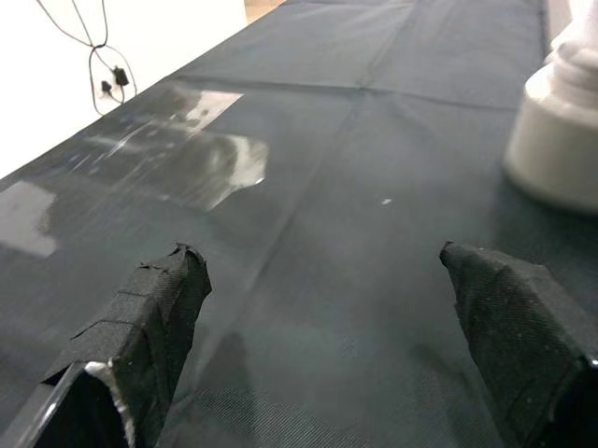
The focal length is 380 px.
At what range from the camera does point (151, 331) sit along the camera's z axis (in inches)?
2.76

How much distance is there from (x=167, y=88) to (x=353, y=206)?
0.681 feet

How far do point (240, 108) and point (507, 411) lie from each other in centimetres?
24.2

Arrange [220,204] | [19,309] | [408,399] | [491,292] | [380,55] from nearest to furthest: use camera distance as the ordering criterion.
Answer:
1. [491,292]
2. [408,399]
3. [19,309]
4. [220,204]
5. [380,55]

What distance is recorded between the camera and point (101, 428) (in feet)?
0.202

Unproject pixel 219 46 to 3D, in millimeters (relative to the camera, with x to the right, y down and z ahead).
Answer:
(-80, -170, 365)

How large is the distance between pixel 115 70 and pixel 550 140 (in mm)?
1300

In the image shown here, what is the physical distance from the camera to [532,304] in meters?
0.070

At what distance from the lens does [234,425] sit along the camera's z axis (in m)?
0.113

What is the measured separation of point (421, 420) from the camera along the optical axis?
0.109m

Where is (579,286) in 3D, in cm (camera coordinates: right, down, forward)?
(9.9, 2.2, 13.9)

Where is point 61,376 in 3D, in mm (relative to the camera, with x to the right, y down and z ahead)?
(-36, 23, 58)

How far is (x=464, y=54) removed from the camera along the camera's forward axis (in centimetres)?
30.6

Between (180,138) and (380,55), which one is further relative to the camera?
(380,55)

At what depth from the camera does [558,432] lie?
0.064 meters

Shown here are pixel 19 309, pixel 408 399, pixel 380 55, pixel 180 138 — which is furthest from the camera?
pixel 380 55

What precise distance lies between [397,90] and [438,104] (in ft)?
0.110

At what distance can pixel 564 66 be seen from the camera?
14.9 centimetres

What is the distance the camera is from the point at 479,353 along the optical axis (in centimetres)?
8.6

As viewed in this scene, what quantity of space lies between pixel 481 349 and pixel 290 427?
0.195 feet

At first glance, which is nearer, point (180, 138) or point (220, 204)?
point (220, 204)

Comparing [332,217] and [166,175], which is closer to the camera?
[332,217]

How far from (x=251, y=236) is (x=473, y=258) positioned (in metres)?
0.103
